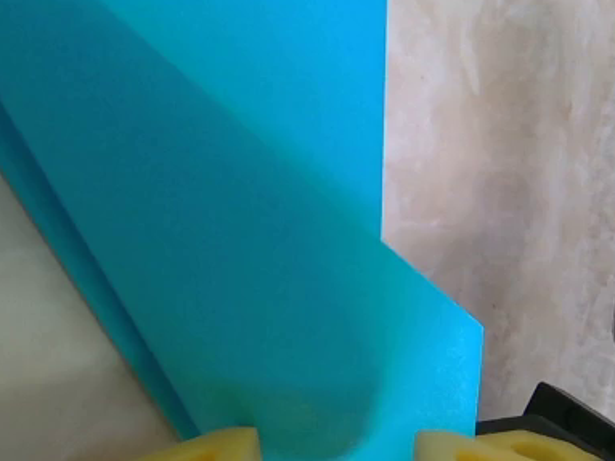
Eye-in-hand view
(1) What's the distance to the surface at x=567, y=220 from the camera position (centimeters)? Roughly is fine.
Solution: Roughly 24 cm.
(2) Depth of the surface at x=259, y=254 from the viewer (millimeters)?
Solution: Approximately 87 mm.
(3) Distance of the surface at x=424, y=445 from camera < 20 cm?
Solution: yes
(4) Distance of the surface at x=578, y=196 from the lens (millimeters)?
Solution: That's 254 mm.
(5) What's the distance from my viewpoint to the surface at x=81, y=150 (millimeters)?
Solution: Approximately 74 mm.
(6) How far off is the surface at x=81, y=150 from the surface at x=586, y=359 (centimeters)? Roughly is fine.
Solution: That's roughly 29 cm.
